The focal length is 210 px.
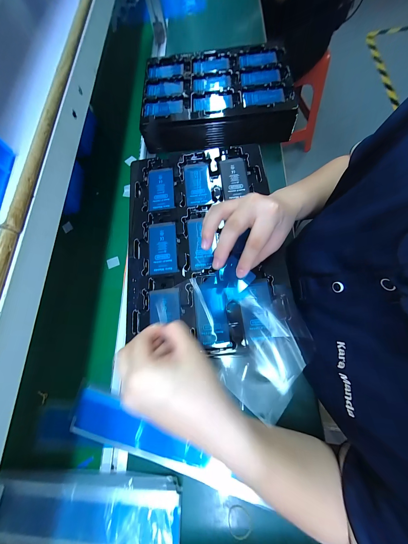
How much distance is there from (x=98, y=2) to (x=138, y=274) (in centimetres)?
62.9

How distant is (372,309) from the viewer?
0.20m

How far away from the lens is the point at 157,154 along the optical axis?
0.51 m

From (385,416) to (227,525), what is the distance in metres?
0.28

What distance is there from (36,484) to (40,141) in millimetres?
463

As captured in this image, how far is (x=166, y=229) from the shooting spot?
0.33m

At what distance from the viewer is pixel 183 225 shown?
12.76 inches

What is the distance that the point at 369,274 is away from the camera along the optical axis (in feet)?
0.66

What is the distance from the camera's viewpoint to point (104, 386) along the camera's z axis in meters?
0.36

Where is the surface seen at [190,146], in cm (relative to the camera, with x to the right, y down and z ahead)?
(-3.0, -29.2, 49.1)

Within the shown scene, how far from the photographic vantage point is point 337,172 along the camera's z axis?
33.3cm

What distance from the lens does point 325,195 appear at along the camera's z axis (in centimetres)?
30.4

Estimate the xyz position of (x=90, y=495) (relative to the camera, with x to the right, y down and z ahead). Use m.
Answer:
(-0.157, 0.309, 0.292)

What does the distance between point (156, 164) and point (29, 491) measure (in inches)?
21.12

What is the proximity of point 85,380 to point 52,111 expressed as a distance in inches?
15.93

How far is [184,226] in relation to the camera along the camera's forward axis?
0.33 m

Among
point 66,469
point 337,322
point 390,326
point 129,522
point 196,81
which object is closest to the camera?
point 390,326

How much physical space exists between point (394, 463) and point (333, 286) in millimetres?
152

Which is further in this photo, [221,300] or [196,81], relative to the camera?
[196,81]

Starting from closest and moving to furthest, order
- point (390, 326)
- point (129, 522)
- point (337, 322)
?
point (390, 326), point (337, 322), point (129, 522)

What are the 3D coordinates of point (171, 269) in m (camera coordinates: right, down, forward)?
(-0.048, -0.004, 0.310)

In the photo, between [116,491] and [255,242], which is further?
[116,491]

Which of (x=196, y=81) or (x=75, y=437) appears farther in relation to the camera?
(x=196, y=81)
